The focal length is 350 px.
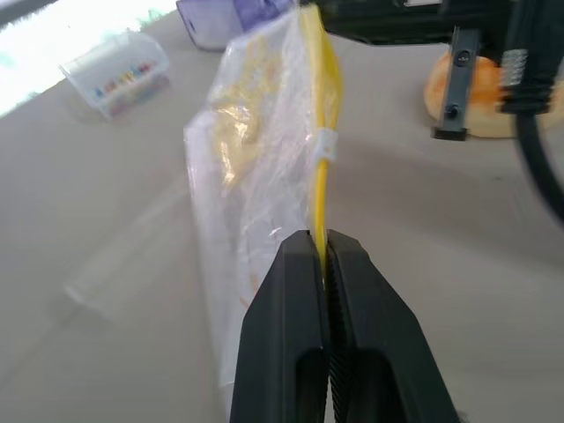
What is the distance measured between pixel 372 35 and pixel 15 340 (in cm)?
27.5

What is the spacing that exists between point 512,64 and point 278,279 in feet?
0.414

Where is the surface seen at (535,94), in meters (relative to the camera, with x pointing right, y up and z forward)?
(0.096, 0.046, 0.129)

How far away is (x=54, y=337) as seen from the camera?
212mm

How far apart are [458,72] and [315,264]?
12.8 cm

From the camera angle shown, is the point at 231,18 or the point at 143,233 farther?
the point at 231,18

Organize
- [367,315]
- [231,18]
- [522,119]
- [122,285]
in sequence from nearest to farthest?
[367,315], [522,119], [122,285], [231,18]

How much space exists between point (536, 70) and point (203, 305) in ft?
0.614

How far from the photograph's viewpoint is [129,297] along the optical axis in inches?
8.55

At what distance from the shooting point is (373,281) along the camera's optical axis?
72mm

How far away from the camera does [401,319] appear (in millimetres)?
65

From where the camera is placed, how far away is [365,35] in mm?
168

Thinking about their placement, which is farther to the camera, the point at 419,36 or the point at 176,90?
the point at 176,90

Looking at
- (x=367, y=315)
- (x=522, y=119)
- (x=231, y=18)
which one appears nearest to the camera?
(x=367, y=315)

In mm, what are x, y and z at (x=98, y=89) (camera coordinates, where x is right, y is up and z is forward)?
(-215, 149, 404)

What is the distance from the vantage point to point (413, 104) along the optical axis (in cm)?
26.7

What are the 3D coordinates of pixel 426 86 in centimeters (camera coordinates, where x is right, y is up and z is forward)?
(10.9, 9.7, 25.8)

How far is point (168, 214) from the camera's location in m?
0.258

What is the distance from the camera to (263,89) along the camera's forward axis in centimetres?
17.3

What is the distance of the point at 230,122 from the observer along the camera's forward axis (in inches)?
8.18

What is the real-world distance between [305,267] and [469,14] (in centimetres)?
13.3

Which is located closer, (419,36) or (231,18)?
(419,36)

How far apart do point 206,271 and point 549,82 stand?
0.187 m
